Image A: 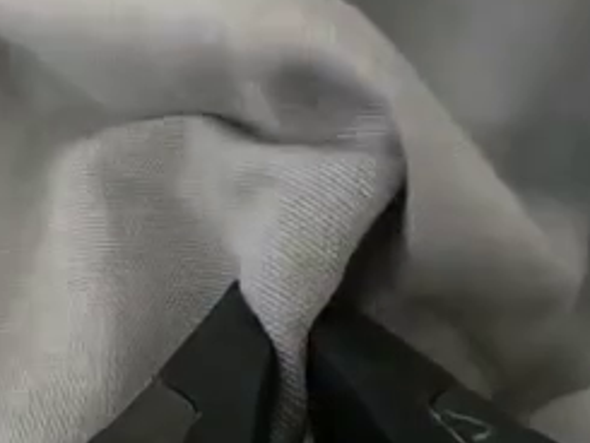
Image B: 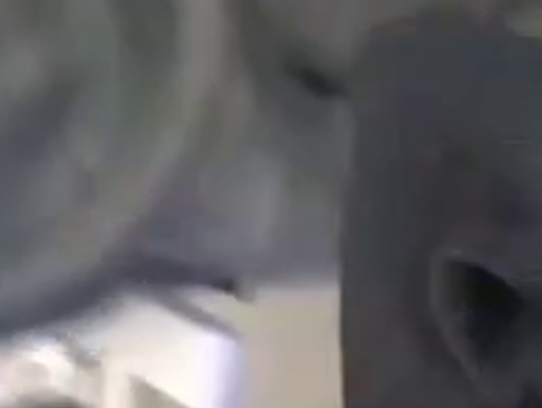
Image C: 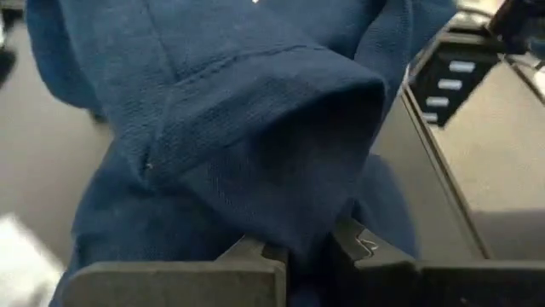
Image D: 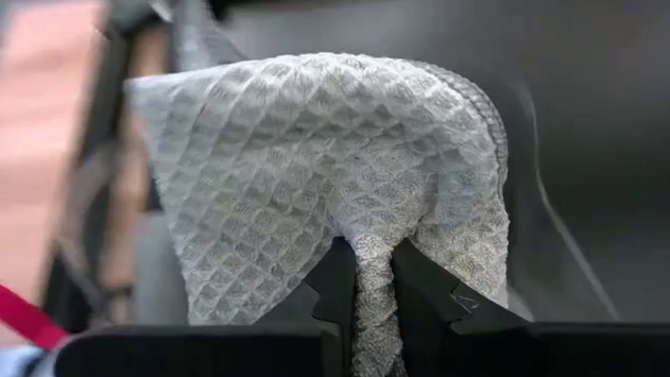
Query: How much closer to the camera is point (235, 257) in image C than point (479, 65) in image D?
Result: 20.0 cm.
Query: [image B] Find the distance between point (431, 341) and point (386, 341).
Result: 1.0 cm.
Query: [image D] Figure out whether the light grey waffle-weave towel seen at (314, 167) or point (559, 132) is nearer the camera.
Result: The light grey waffle-weave towel seen at (314, 167).
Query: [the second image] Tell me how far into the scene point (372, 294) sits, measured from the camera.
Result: 13.0 cm.
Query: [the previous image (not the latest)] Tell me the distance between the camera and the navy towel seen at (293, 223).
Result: 7.7 cm.
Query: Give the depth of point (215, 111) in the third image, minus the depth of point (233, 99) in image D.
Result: -2.6 cm.
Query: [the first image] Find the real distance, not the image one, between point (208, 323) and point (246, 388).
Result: 1.7 cm.
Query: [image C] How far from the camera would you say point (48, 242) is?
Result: 22.1 cm.
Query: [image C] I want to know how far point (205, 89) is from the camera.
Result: 7.9 cm.
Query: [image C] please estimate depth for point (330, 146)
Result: 8.6 cm.
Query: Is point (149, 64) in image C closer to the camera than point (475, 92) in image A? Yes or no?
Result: Yes.
